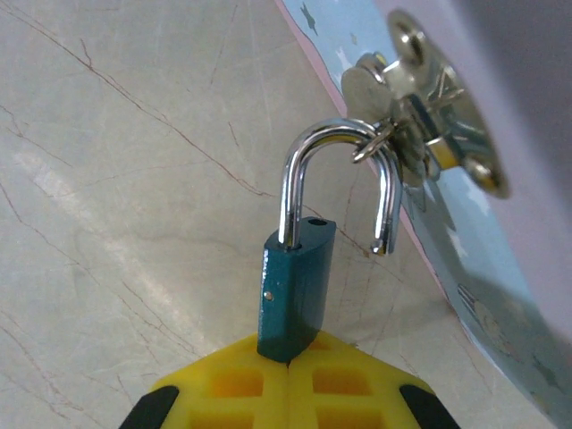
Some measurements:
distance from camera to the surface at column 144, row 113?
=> 0.100m
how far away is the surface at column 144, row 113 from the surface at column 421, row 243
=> 0.087m
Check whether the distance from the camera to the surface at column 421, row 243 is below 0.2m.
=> yes
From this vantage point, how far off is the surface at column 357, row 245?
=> 0.105m
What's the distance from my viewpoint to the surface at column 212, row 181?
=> 0.103m
